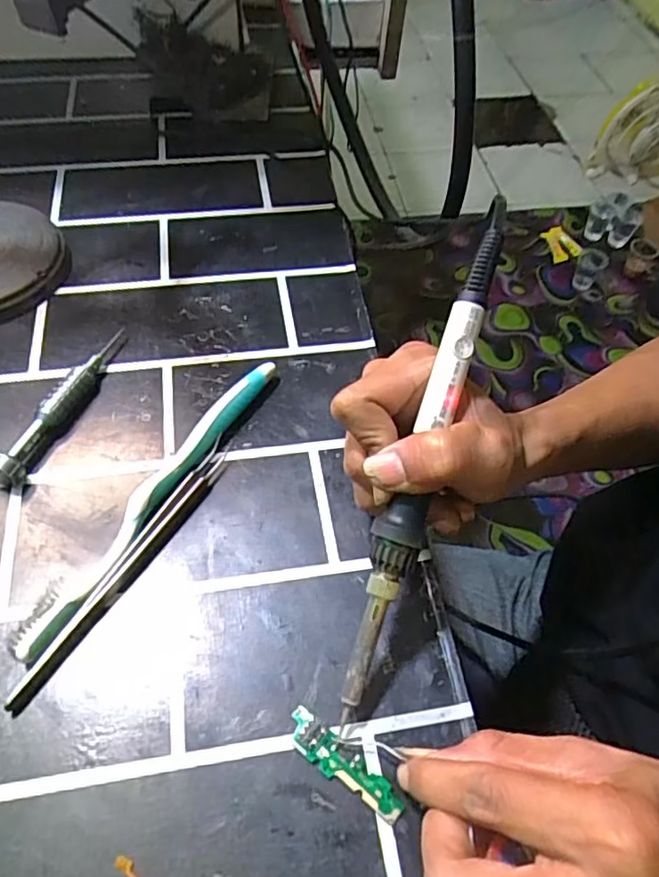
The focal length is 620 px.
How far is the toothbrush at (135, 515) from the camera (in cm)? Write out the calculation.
Opposite edges: (259, 365), (15, 658)
Actual size across the view ≈ 18.8 cm
Size in the image = √((259 - 15)² + (658 - 365)²) = 381 px
Distance from the camera = focal length · actual size / size in the image = 620 · 18.8 / 381 = 30.6 cm
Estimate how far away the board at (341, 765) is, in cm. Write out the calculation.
Opposite edges: (295, 727), (403, 808)
Actual size across the view ≈ 5.3 cm
Size in the image = √((403 - 295)² + (808 - 727)²) = 135 px
Distance from the camera = focal length · actual size / size in the image = 620 · 5.3 / 135 = 24.3 cm
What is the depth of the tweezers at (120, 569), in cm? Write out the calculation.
Opposite edges: (225, 450), (8, 712)
Actual size across the view ≈ 15.7 cm
Size in the image = √((225 - 8)² + (712 - 450)²) = 340 px
Distance from the camera = focal length · actual size / size in the image = 620 · 15.7 / 340 = 28.6 cm
